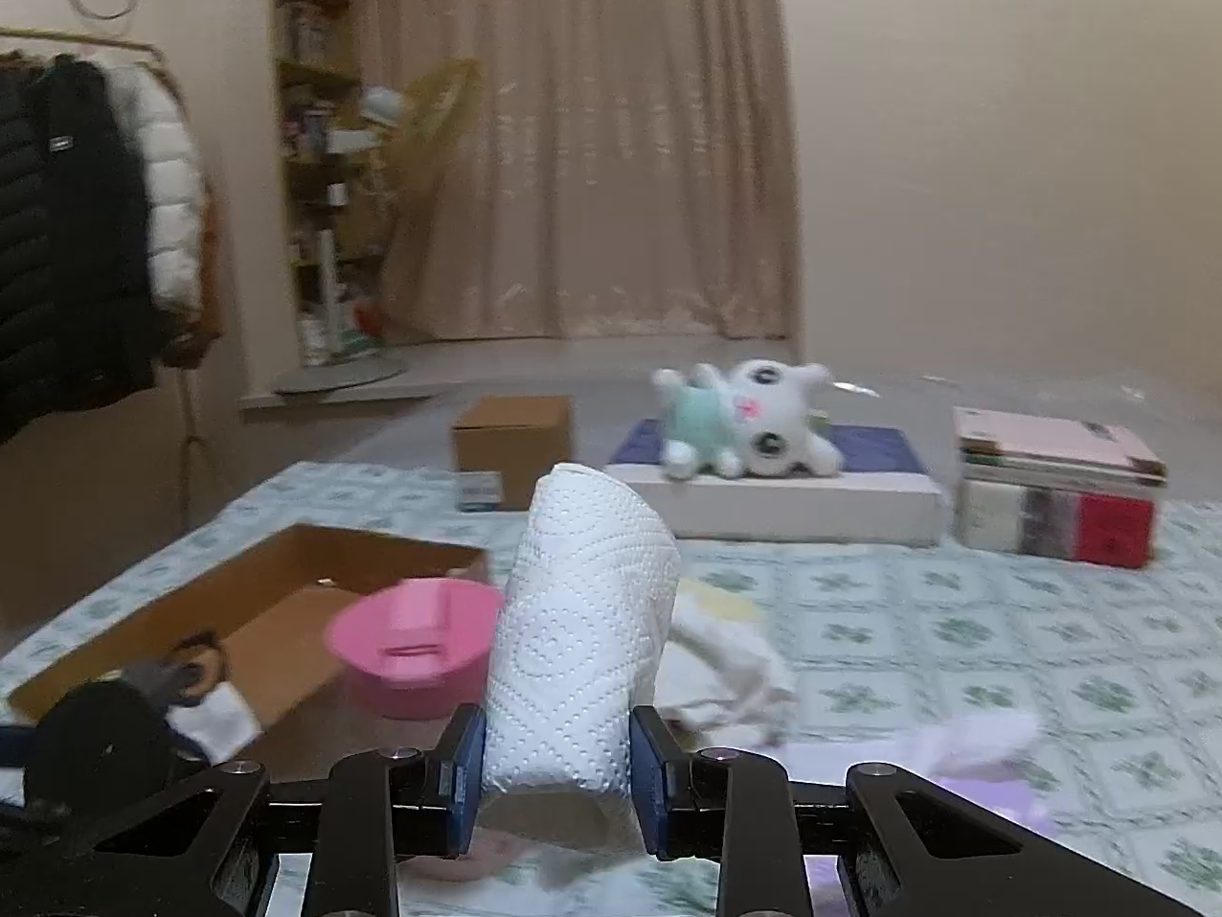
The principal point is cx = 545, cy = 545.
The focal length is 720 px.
Operator: Report the vector from the camera to the paper towel roll as three numbers in centimeters, with axes x right, y down, z forward.
Robot: [0.5, 1.7, 14.7]
